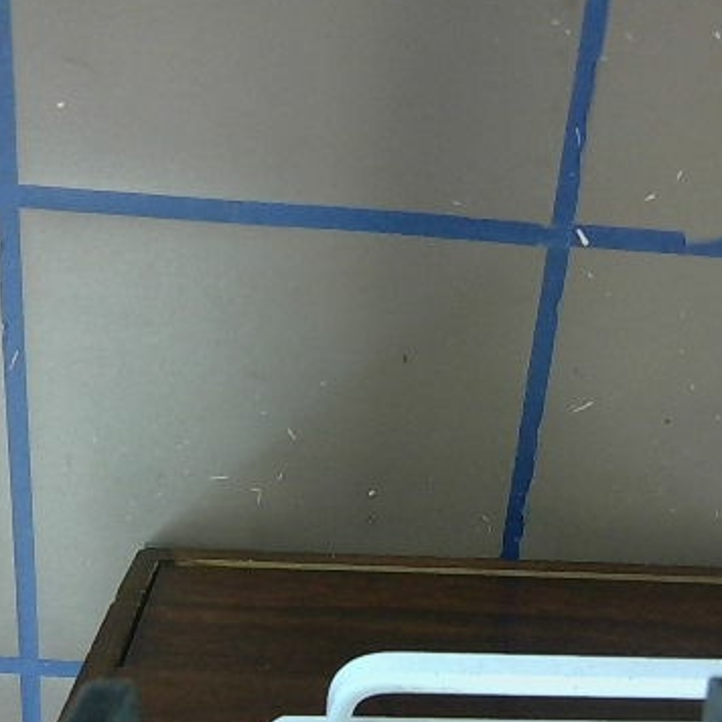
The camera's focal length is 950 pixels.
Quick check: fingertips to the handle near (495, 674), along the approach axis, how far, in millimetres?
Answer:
132
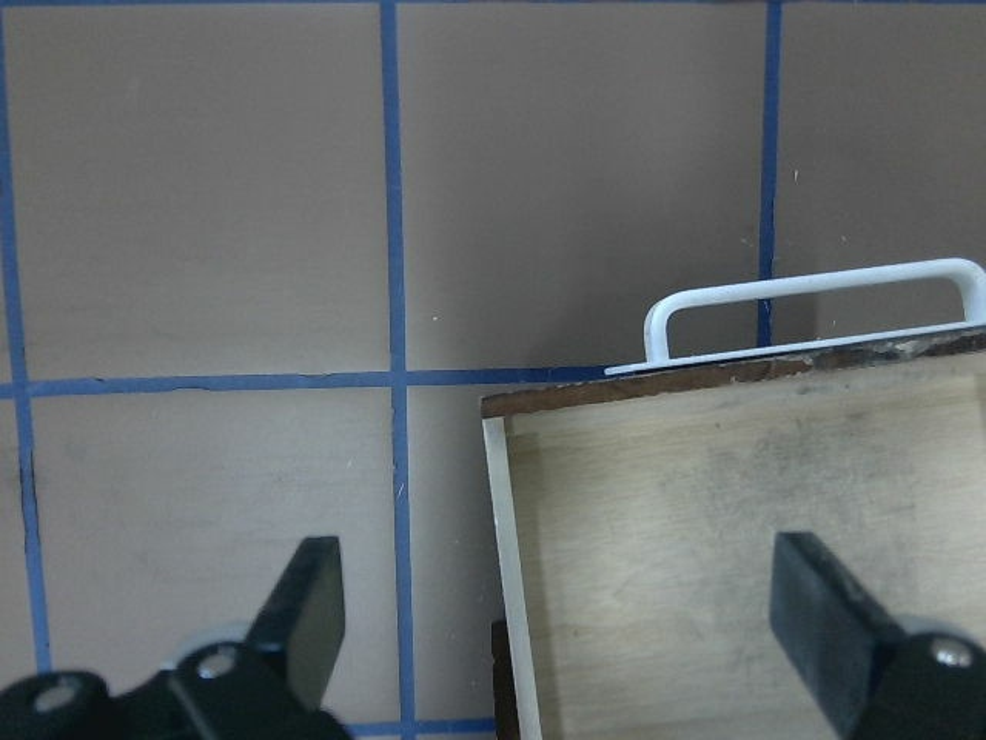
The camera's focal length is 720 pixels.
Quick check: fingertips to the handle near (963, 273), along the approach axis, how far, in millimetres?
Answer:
195
